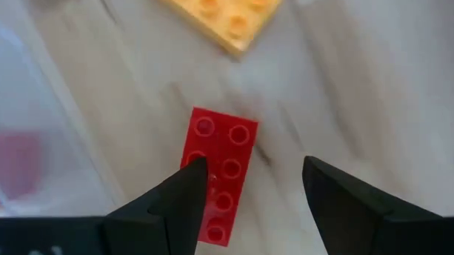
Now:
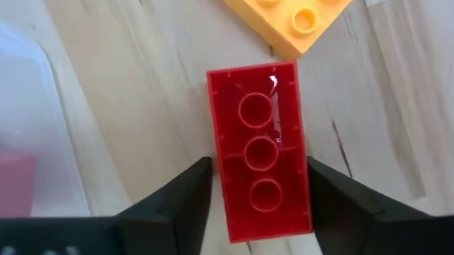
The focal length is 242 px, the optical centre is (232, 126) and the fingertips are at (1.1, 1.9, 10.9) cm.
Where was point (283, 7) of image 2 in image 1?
[221, 16]
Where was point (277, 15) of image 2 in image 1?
[218, 23]
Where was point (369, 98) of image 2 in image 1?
[308, 82]
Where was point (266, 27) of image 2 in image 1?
[212, 33]
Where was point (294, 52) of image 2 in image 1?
[237, 50]
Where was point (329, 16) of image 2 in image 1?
[257, 20]
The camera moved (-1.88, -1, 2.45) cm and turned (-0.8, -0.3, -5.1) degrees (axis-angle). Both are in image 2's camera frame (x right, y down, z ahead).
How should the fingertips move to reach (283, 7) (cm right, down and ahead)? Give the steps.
In image 1: (221, 16)
Lens distortion: small
Corrected for the turn = (221, 16) rotated by (0.8, 0.3, 5.1) degrees = (232, 11)
Parallax in x = 232 - 283 = -51 px
Pixels from centre = 232 - 232 = 0 px
Depth = (focal length * move right - pixels from centre * move ahead) / parallax = (242 * (-1.88) - 0 * 2.45) / (-51) = (-454.96 - 0) / (-51) = -454.96 / (-51) = 8.9 cm
Right of the camera = (x - centre x) * depth / focal length = (283 - 232) * 8.9 / 242 = 1.9 cm
Down from the camera = (y - centre y) * depth / focal length = (7 - 126) * 8.9 / 242 = -4.4 cm
Offset = (right, down, depth) - fingertips = (1.9, -4.4, 8.9) - (1.1, 1.9, 10.9) = (0.8, -6.3, -2.0) cm
Would the fingertips close on that exact spot? no
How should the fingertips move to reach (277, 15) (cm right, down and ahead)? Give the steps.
In image 1: (218, 23)
Lens distortion: small
Corrected for the turn = (218, 23) rotated by (0.8, 0.3, 5.1) degrees = (229, 18)
Parallax in x = 229 - 277 = -48 px
Pixels from centre = 229 - 232 = -3 px
Depth = (focal length * move right - pixels from centre * move ahead) / parallax = (242 * (-1.88) - (-3) * 2.45) / (-48) = (-454.96 - (-7.35)) / (-48) = -447.61 / (-48) = 9.3 cm
Right of the camera = (x - centre x) * depth / focal length = (277 - 232) * 9.3 / 242 = 1.7 cm
Down from the camera = (y - centre y) * depth / focal length = (15 - 126) * 9.3 / 242 = -4.3 cm
Offset = (right, down, depth) - fingertips = (1.7, -4.3, 9.3) - (1.1, 1.9, 10.9) = (0.6, -6.2, -1.6) cm
Would the fingertips close on that exact spot? no
